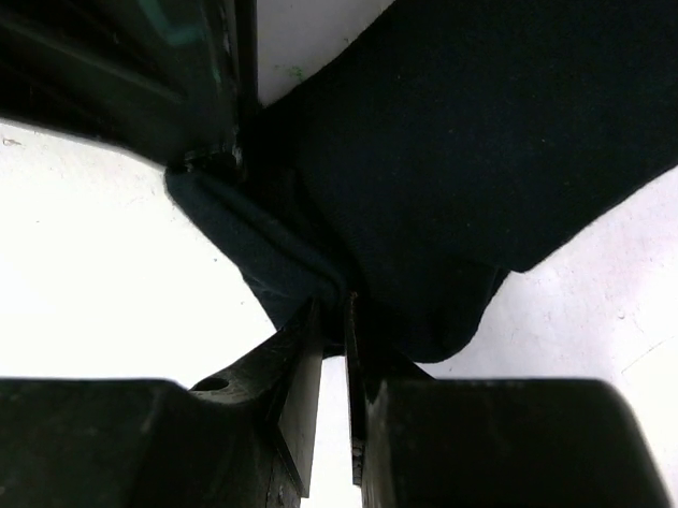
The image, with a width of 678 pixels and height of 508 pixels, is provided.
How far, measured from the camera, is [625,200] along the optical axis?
0.425ft

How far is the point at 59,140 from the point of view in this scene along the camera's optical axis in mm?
150

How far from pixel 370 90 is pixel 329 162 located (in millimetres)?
25

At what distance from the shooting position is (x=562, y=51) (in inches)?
4.45

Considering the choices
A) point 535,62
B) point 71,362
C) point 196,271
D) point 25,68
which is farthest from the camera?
point 71,362

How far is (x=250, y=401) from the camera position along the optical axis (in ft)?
0.209

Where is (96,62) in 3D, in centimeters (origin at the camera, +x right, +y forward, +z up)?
(-4.6, 7.9, 3.6)

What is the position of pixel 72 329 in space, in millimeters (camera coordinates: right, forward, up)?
(-115, 184, -33)

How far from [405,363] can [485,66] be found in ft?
0.281

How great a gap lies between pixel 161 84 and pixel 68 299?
5.21 inches

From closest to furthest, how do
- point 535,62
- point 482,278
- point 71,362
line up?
point 535,62
point 482,278
point 71,362

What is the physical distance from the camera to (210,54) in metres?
0.078

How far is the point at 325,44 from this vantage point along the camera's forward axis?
0.411 feet

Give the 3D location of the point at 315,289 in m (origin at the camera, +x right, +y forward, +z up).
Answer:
(-0.008, 0.136, -0.011)

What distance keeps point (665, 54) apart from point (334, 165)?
0.311ft

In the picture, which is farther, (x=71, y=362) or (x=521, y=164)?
(x=71, y=362)

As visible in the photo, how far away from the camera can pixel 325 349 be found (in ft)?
0.501

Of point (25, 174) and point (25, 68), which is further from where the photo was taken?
point (25, 174)

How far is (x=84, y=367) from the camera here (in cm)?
19.2

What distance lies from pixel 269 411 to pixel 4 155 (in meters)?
0.150

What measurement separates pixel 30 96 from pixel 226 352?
120 millimetres

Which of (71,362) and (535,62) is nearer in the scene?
(535,62)

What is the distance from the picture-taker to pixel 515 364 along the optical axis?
0.522ft
